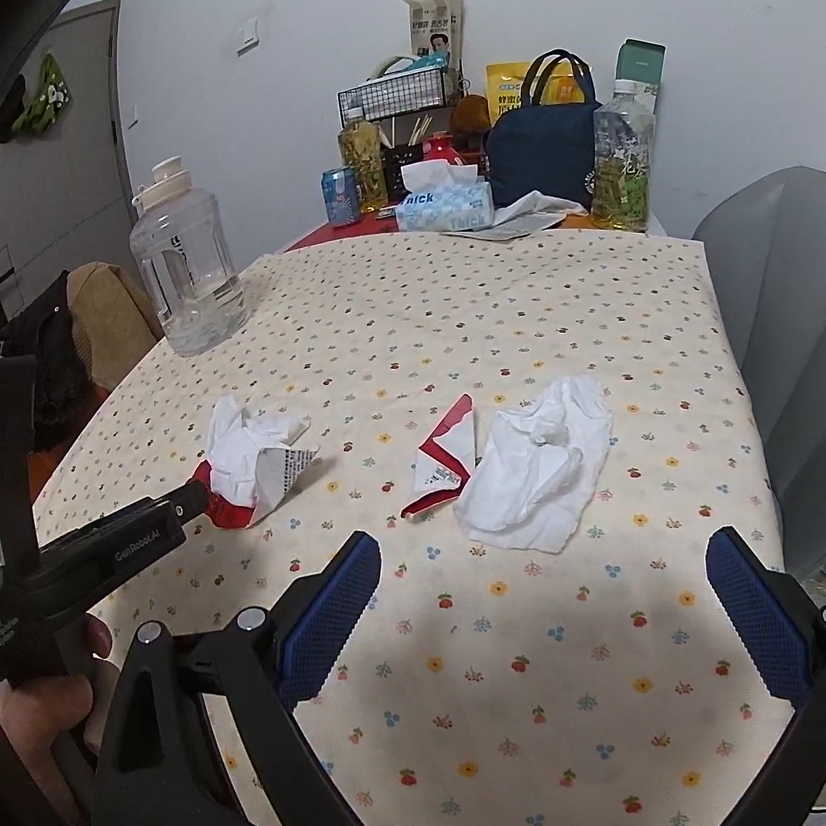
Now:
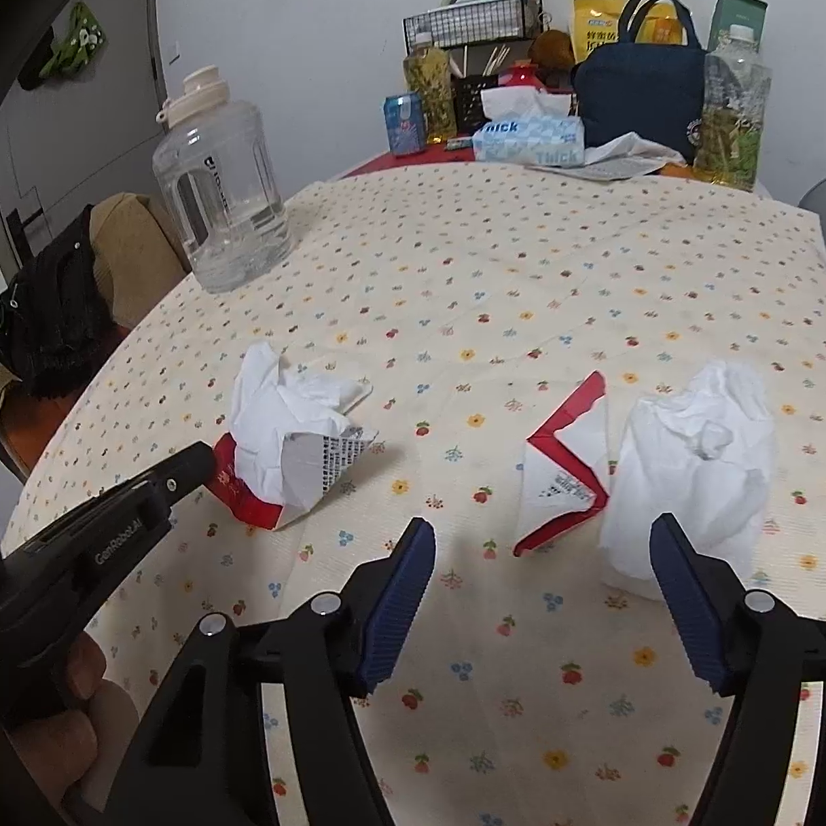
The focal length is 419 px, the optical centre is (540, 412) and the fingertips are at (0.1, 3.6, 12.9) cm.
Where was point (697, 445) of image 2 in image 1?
[533, 436]
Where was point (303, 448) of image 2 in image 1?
[271, 459]
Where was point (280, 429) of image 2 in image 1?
[248, 454]
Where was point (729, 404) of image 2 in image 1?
[572, 408]
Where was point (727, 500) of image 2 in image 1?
[553, 472]
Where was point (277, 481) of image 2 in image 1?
[247, 489]
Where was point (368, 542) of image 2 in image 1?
[309, 524]
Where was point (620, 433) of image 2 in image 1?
[485, 437]
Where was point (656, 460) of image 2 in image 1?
[506, 451]
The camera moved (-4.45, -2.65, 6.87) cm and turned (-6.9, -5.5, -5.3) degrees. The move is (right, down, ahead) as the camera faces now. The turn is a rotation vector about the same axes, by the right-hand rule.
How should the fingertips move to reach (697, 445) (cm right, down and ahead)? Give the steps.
Match in image 1: (533, 436)
Lens distortion: small
Without the rotation = (533, 436) rotated by (6.9, 5.5, 5.3) degrees = (573, 387)
Disparity in x = 573 - 697 = -124 px
Pixels from centre = 573 - 540 = 33 px
Depth = (focal length · move right - pixels from centre · move ahead) / disparity = (419 · (-4.45) - 33 · 6.87) / (-124) = (-1864.55 - 226.71) / (-124) = -2091.26 / (-124) = 16.9 cm
Right of the camera ≈ 6.7 cm
Down from the camera ≈ 1.4 cm
Offset = (right, down, depth) - fingertips = (6.7, 1.4, 16.9) - (0.1, 3.6, 12.9) = (6.6, -2.2, 4.0) cm
Would closing now pinch that exact spot? no
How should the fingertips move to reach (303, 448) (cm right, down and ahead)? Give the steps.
Match in image 1: (271, 459)
Lens distortion: large, but it has little effect on this depth
Without the rotation = (271, 459) rotated by (6.9, 5.5, 5.3) degrees = (325, 385)
Disparity in y = 385 - 448 = -63 px
Pixels from centre = 385 - 412 = -27 px
Depth = (focal length · move down - pixels from centre · move ahead) / disparity = (419 · (-2.65) - (-27) · 6.87) / (-63) = (-1110.35 - (-185.49)) / (-63) = -924.86 / (-63) = 14.7 cm
Right of the camera ≈ -9.4 cm
Down from the camera ≈ 1.4 cm
Offset = (right, down, depth) - fingertips = (-9.4, 1.4, 14.7) - (0.1, 3.6, 12.9) = (-9.5, -2.2, 1.8) cm
Would closing now pinch that exact spot? no
